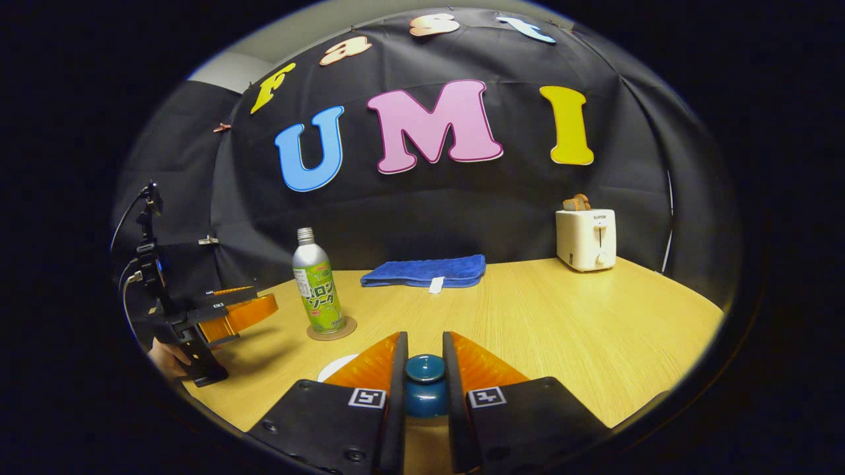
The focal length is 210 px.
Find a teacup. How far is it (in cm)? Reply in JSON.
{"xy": [426, 398], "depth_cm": 8.2}
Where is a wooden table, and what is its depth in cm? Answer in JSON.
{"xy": [561, 330], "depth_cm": 24.6}
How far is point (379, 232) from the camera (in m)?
0.729
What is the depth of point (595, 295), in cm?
31.3
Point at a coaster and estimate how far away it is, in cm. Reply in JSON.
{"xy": [337, 335], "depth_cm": 31.8}
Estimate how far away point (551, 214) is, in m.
0.604
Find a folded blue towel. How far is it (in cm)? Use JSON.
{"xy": [426, 270], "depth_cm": 65.3}
